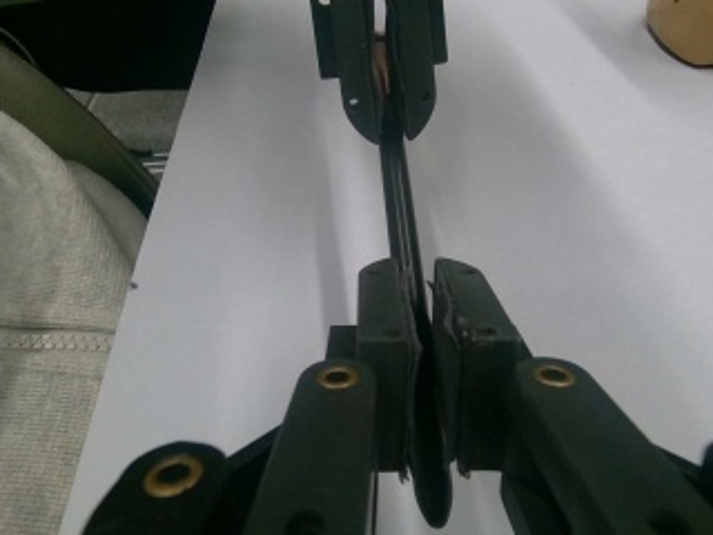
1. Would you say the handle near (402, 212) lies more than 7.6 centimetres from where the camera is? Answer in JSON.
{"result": true}
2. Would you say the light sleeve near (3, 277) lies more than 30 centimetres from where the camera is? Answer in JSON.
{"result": false}
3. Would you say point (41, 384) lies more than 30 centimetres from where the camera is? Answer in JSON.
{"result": false}
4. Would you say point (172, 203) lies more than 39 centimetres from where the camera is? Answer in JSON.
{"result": false}
